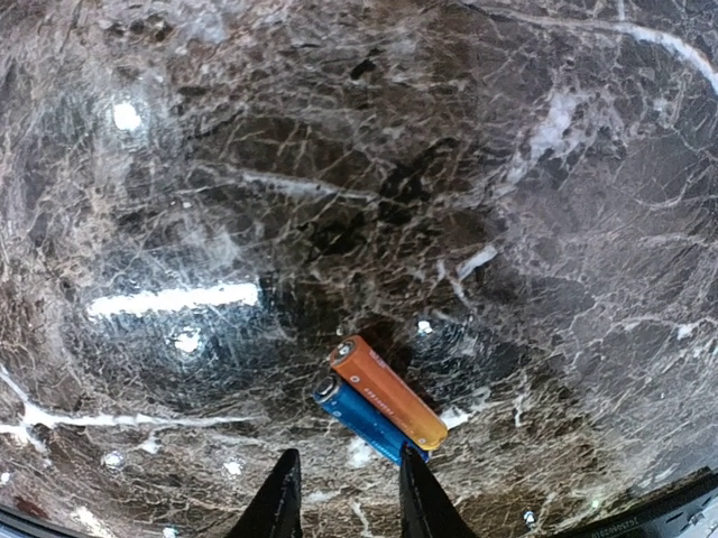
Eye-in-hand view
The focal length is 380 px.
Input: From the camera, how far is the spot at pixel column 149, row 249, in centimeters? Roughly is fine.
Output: About 9 cm.
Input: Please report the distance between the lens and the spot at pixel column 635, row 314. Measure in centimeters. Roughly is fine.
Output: It's 10 cm away.
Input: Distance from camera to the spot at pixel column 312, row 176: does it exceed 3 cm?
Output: yes
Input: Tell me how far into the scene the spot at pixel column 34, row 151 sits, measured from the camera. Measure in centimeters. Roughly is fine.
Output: About 8 cm.
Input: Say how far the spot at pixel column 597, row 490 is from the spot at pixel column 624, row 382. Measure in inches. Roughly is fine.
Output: Somewhere around 3 in.
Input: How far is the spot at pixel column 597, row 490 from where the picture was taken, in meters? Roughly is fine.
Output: Maybe 0.14 m.
